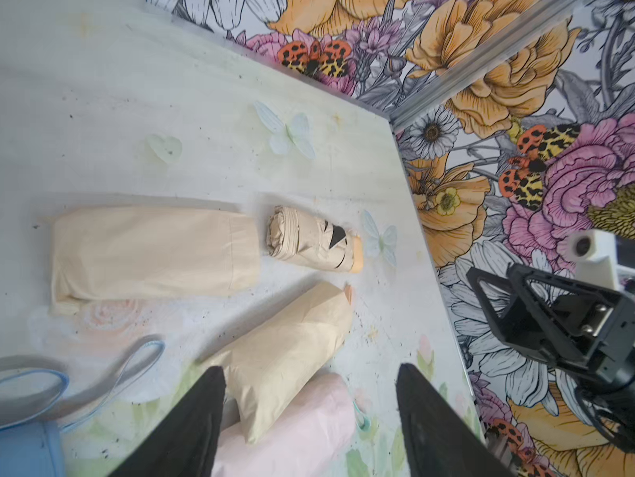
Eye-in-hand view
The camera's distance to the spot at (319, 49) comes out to 0.473 metres.
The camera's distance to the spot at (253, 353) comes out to 0.247 metres.
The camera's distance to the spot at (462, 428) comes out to 0.068 metres.
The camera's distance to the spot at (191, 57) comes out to 0.339 metres.
